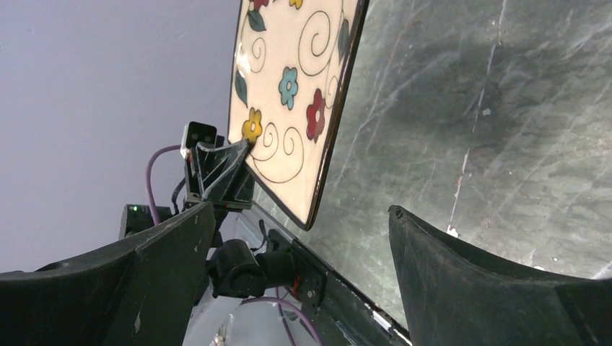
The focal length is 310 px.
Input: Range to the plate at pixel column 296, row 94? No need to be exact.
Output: Roughly 254mm from the viewpoint.
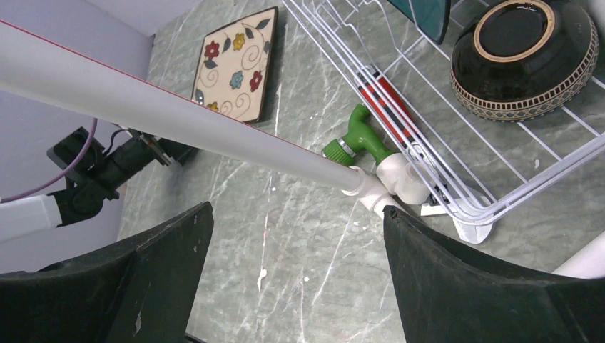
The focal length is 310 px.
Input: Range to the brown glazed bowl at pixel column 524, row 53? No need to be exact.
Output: Roughly 230mm from the viewpoint.
